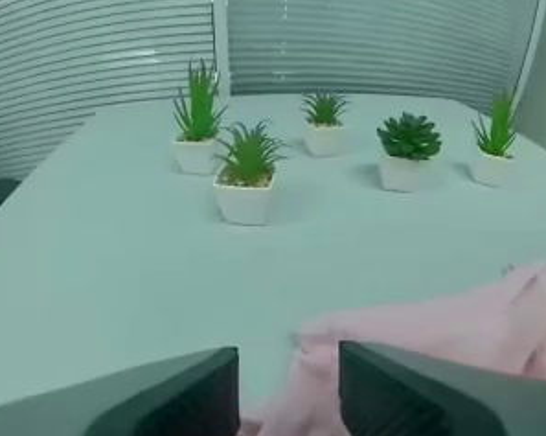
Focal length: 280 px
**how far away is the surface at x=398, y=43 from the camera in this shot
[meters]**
It's roughly 0.688 m from the lens.

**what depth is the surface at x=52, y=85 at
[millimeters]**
The depth is 599 mm.

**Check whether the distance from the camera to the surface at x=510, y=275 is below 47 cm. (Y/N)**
Y.

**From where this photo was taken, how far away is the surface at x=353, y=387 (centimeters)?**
About 8.6 cm.

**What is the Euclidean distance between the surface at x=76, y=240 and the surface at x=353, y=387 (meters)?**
About 0.279 m apart.

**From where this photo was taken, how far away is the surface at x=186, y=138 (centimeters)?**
That's 31.9 cm.

